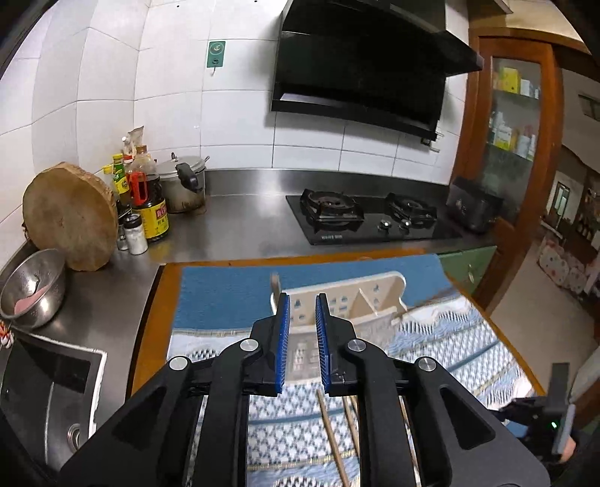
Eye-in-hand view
[request] I want to know how far the pot at (184, 184) is from the gas hob at (371, 217). Answer in inches. Leave out the unit.
[reply] 29.1
[request] At what distance from the camera does the gas hob at (371, 217) appear, in inches? Leave out the unit.
[reply] 37.0
[request] how far apart the steel counter at (233, 225) and the patterned blue-and-white cloth at (443, 337)
Answer in inches. Leave out the unit.
[reply] 27.3
[request] How far does the camera sit from the patterned blue-and-white cloth at (443, 337), in inches? Leave out the unit.
[reply] 15.0
[request] How far off is point (377, 105) from whoever took this picture, in inches? Leave out the unit.
[reply] 35.1
[request] Checking: how far is the steel counter at (233, 225) from my camera right now, in inches? Leave out the unit.
[reply] 29.9
